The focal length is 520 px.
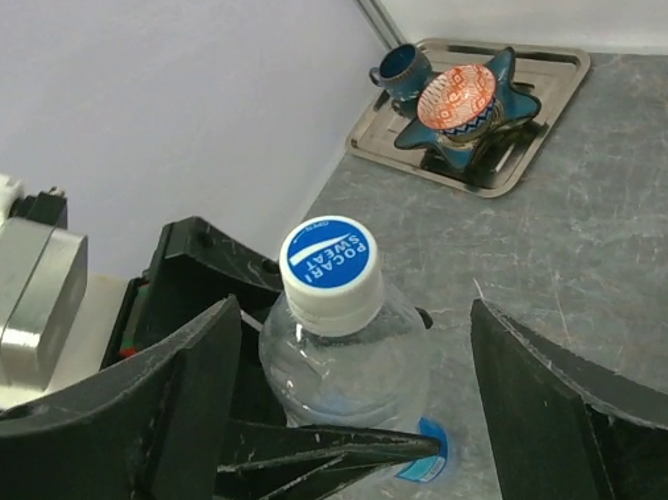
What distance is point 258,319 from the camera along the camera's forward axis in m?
0.250

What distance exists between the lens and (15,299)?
0.505 feet

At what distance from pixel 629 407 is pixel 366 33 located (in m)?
0.973

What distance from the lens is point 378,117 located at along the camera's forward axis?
902 millimetres

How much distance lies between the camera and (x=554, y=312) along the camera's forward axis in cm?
55.9

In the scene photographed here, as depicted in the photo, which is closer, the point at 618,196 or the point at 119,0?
the point at 618,196

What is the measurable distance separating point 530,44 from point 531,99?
0.172m

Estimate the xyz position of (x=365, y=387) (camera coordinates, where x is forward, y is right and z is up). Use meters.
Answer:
(0.186, 0.012, -0.050)

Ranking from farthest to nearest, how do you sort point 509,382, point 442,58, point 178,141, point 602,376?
1. point 442,58
2. point 178,141
3. point 509,382
4. point 602,376

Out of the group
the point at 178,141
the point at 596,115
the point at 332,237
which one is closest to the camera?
the point at 332,237

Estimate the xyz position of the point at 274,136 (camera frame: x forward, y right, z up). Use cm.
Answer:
(88.5, -10.1, 19.5)

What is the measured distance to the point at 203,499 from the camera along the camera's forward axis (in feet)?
0.379

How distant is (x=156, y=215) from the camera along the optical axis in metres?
0.794

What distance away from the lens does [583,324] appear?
0.535 meters

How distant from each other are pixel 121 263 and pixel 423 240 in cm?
44.6

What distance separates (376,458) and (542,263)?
449 millimetres

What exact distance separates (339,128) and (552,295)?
0.538 meters

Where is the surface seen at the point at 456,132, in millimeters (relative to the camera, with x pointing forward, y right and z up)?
(700, 170, 163)

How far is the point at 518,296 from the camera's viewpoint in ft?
1.945

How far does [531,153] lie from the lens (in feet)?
2.183

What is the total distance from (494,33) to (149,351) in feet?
2.822

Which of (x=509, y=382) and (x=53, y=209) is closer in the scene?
(x=509, y=382)

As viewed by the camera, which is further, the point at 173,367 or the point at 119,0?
the point at 119,0
